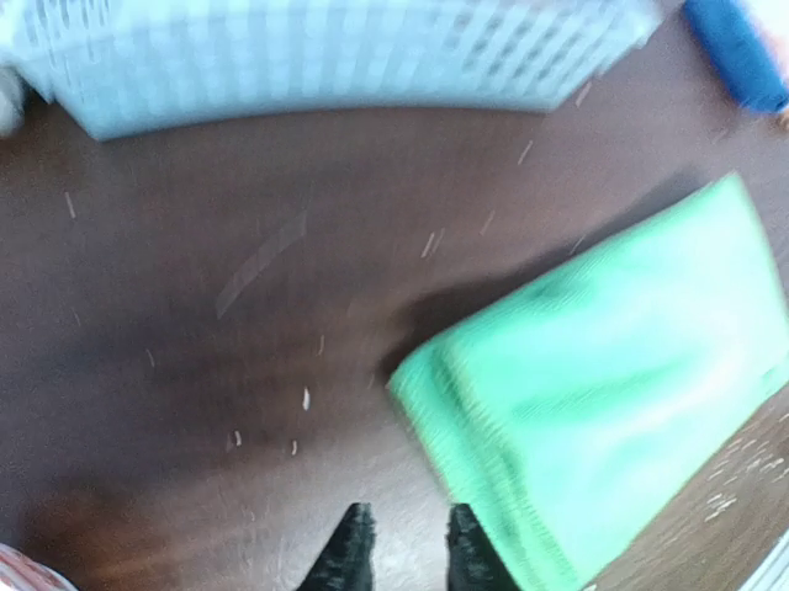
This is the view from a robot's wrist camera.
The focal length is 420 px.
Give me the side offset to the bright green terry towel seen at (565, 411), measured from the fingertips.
Just about 7.2 centimetres right.
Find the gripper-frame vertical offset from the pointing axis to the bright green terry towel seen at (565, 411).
You'd move 3.0 centimetres down.
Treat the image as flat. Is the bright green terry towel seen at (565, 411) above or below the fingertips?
In the image, the bright green terry towel seen at (565, 411) is above the fingertips.
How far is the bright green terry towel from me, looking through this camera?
That's 17.7 centimetres.
